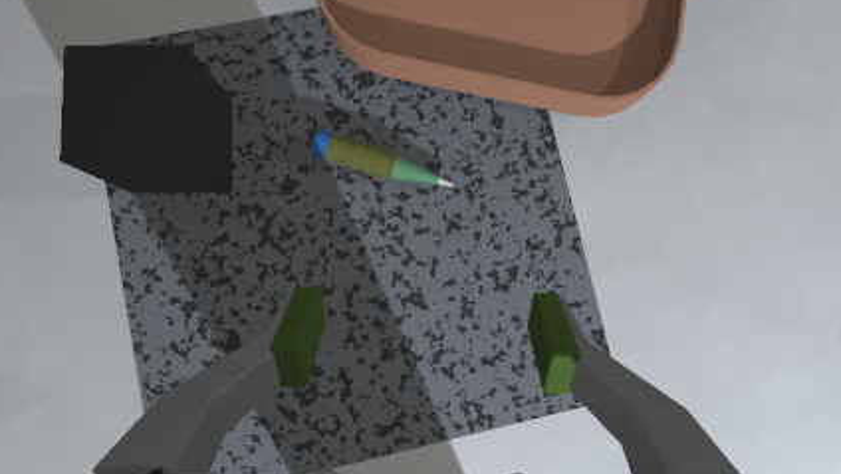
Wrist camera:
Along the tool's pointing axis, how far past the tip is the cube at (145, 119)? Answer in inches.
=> about 4.3 in
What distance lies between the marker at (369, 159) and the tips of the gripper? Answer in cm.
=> about 14.9 cm
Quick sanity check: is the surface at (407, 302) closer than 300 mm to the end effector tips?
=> yes
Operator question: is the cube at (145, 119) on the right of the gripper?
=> no
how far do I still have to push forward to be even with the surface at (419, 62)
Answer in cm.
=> about 17.8 cm
